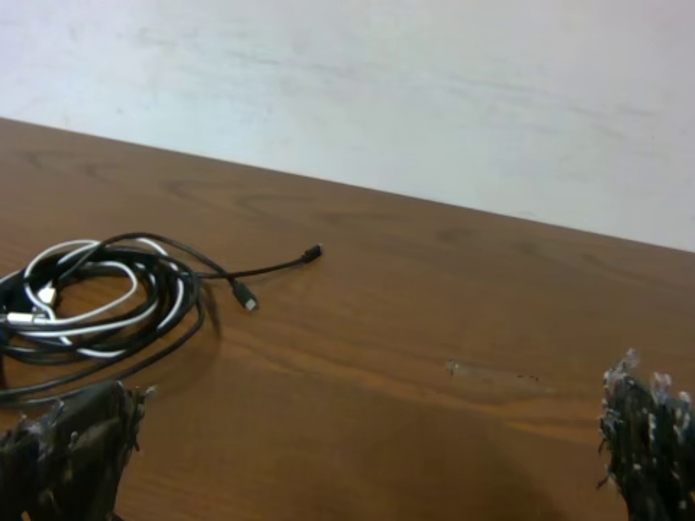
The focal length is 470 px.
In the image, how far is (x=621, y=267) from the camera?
0.507 m

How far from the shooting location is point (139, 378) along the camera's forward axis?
31.3cm

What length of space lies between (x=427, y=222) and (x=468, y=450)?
311 millimetres

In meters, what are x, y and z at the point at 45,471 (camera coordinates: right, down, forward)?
(-0.040, 0.028, 0.064)

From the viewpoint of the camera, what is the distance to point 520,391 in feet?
1.097

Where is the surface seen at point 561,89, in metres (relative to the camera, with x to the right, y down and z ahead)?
(0.240, -0.192, 0.516)

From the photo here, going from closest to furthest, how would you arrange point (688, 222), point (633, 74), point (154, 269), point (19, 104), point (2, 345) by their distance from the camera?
point (2, 345)
point (154, 269)
point (633, 74)
point (688, 222)
point (19, 104)

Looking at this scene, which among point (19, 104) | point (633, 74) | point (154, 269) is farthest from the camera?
point (19, 104)

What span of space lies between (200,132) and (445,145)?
12.85 inches

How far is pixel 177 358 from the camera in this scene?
0.332m

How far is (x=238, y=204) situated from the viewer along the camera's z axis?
0.539 m

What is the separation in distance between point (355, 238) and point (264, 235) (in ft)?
0.314

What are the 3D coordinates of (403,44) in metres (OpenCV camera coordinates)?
(0.064, -0.246, 0.529)

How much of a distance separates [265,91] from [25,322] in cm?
39.4

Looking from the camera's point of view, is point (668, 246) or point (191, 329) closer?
point (191, 329)

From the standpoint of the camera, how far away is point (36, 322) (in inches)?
12.15

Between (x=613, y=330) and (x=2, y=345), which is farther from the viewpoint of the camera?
(x=613, y=330)

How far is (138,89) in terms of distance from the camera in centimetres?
62.8

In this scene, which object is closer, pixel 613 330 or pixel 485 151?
pixel 613 330

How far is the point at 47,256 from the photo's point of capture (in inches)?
15.67

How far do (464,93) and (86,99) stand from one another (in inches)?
20.04

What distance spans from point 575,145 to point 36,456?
592mm

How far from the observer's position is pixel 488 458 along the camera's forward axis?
28.5cm
